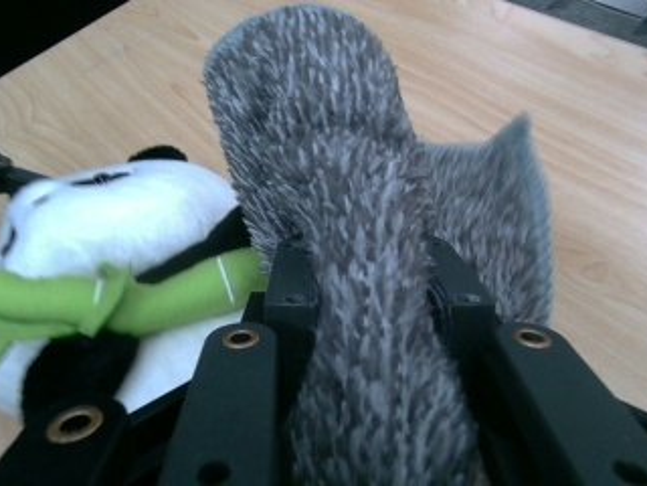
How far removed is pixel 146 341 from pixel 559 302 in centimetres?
20.4

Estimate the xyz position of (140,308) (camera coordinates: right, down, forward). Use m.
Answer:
(-0.060, 0.022, 0.145)

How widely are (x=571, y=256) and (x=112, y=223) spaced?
0.23 m

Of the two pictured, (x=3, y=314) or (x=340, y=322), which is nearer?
(x=340, y=322)

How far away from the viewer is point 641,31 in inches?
49.91

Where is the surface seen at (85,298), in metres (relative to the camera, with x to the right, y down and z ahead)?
(-0.078, 0.018, 0.143)

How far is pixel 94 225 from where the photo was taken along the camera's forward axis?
6.70 inches

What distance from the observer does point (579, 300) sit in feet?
0.76

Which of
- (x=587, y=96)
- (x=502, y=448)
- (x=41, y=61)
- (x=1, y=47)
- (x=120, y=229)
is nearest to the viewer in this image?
(x=502, y=448)

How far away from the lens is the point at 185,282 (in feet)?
0.48

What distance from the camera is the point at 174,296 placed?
0.477 feet

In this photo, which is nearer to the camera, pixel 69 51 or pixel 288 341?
pixel 288 341

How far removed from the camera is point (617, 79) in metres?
0.31

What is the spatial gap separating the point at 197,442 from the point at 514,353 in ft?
0.15

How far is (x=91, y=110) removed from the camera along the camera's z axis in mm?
381

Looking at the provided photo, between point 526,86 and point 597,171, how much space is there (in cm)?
8.7

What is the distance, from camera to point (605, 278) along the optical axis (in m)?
0.24

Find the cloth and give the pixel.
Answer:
(352, 252)
